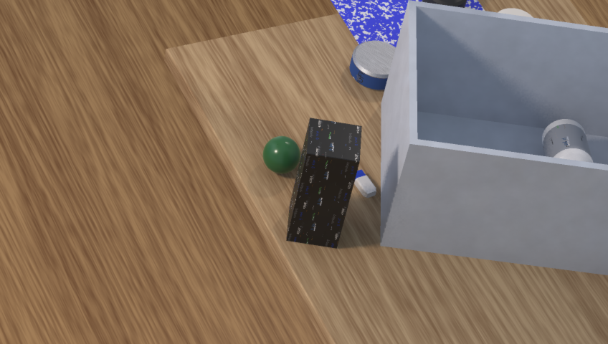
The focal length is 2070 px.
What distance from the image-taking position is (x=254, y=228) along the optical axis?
3.88 m

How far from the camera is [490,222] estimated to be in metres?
3.00

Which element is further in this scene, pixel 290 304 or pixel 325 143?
pixel 290 304

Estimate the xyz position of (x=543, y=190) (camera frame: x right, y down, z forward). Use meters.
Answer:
(0.342, 0.027, 2.949)

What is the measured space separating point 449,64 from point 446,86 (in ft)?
0.15

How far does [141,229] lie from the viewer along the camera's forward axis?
3836mm

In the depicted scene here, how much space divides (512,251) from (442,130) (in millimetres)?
272

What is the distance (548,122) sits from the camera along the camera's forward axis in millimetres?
3256

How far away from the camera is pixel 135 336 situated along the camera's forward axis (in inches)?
144.23

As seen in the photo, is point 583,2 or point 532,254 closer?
point 532,254

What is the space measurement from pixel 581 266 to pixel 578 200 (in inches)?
5.72

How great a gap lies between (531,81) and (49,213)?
1.06 m

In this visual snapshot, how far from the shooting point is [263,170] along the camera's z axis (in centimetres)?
311.1

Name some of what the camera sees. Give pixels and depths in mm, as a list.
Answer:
- box (324, 183): 2928 mm
- can (372, 64): 3255 mm

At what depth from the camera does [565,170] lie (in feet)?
9.57

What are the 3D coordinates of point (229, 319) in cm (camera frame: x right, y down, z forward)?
(-13.4, 26.6, 372.4)

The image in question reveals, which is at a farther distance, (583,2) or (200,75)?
(583,2)

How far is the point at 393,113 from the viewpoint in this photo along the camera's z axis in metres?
3.09
